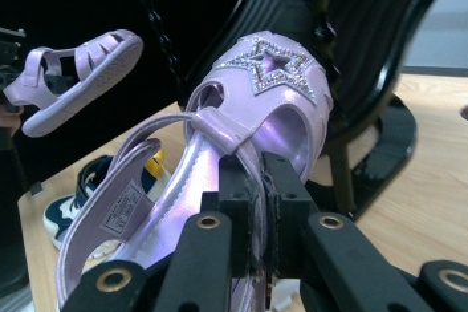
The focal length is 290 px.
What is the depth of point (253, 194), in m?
0.091
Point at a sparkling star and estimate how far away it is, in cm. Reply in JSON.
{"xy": [276, 65], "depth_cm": 15.8}
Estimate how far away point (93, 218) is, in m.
0.130
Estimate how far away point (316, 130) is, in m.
0.150
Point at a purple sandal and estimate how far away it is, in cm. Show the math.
Location: (108, 56)
Opposite edges: (24, 104), (124, 29)
Apparent span = √((124 − 24)² + (104 − 29)²) = 125 px
Actual span ≈ 14.2 cm
Distance = focal length × actual span ÷ apparent span = 290 × 14.2 ÷ 125 = 32.9 cm
